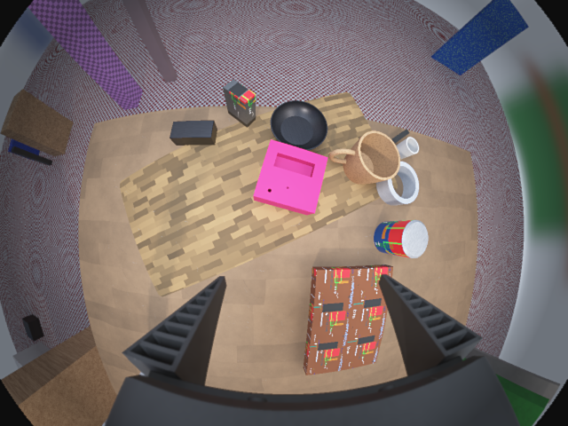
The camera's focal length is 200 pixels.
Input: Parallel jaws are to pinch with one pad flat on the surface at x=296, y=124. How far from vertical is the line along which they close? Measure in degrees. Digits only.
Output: 0
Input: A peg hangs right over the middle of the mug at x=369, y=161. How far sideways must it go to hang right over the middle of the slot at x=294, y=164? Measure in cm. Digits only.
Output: 16.2
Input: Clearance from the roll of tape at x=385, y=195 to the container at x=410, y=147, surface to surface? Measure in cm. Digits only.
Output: 3.0
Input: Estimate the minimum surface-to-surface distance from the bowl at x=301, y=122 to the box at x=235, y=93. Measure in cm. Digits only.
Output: 3.4
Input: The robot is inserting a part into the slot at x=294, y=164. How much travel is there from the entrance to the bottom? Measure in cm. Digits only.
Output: 1.8
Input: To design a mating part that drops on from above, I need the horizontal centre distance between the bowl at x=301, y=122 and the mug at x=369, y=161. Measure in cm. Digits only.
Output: 16.2
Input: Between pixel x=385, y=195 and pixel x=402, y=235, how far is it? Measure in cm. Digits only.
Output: 12.1
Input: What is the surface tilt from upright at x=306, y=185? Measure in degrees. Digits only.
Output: 90
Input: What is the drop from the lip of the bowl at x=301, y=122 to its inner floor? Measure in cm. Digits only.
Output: 2.8
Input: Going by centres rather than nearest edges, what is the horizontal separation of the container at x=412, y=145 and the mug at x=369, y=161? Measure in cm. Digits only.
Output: 14.2
